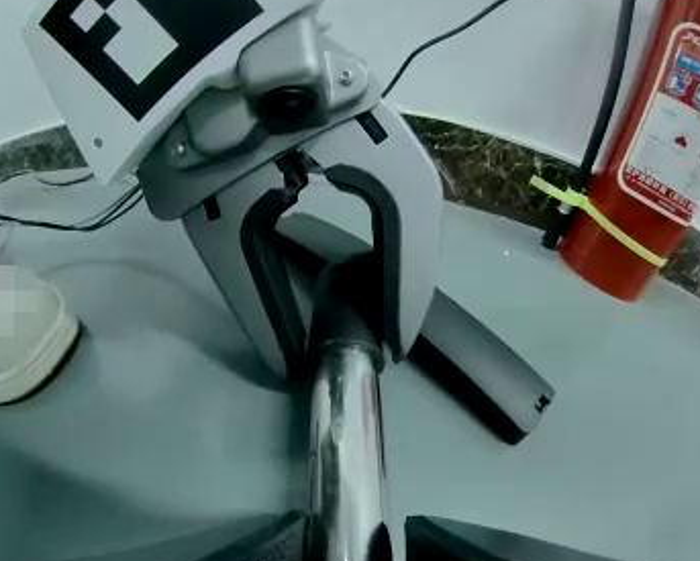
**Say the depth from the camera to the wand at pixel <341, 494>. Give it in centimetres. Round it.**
9

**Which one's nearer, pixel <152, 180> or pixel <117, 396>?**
pixel <152, 180>

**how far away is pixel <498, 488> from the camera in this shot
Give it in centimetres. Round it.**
13

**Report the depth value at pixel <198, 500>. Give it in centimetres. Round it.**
12

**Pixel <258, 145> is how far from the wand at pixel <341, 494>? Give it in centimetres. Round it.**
14

